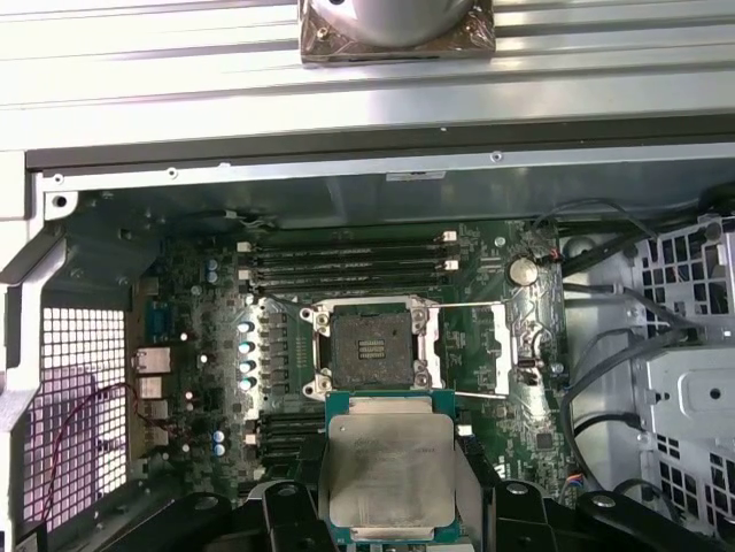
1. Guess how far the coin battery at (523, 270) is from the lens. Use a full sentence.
Judging by eye, the coin battery at (523, 270) is 33.1cm from the camera.
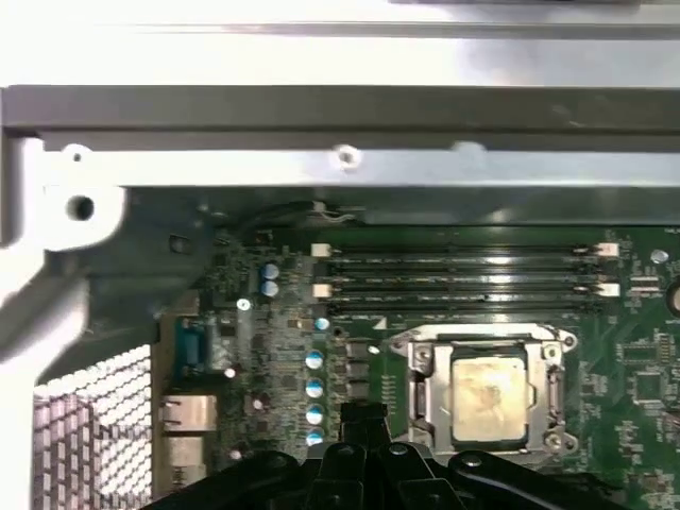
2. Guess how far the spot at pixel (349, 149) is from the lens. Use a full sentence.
Judging by eye, the spot at pixel (349, 149) is 7.8cm from the camera.
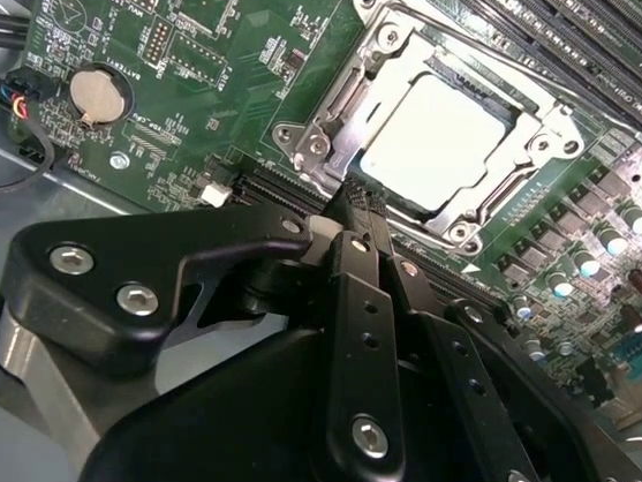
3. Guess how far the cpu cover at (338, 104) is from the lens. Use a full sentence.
Judging by eye, the cpu cover at (338, 104) is 16.3cm from the camera.
